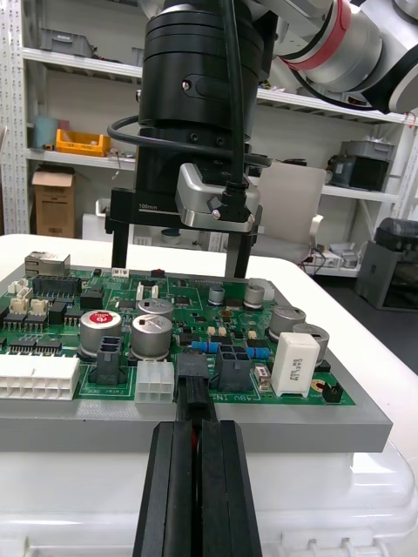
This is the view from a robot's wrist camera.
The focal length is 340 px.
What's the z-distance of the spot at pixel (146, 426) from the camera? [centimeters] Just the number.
12.1
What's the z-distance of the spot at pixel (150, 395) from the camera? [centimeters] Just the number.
12.9
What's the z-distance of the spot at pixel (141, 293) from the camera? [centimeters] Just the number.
22.6
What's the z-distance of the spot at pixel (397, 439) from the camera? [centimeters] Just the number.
33.4
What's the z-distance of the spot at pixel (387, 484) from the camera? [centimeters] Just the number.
15.2
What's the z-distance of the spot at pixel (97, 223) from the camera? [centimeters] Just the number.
248.7
